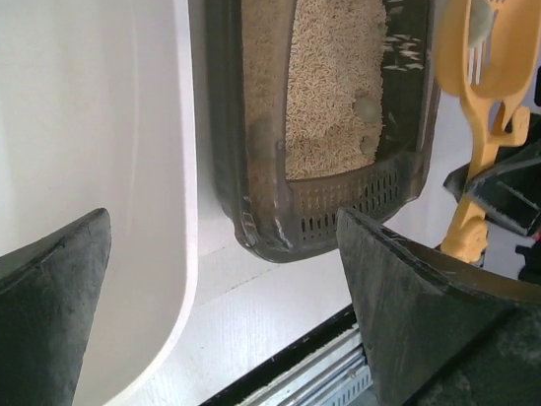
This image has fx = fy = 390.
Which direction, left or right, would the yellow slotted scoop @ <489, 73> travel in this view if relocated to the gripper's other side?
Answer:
left
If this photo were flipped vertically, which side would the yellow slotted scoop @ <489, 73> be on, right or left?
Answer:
right
